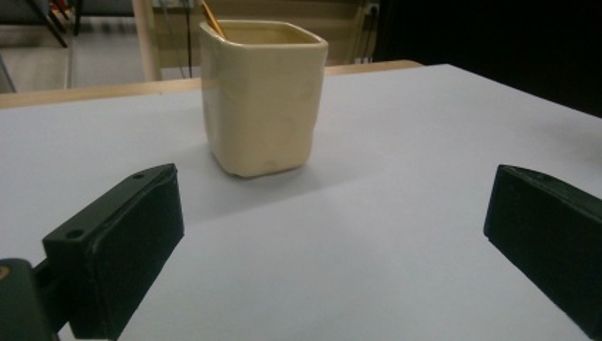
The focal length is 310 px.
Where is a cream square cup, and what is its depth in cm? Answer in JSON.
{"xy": [261, 67], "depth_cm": 20.6}
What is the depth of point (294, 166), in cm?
27.9
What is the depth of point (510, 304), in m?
0.194
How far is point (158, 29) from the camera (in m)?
1.396
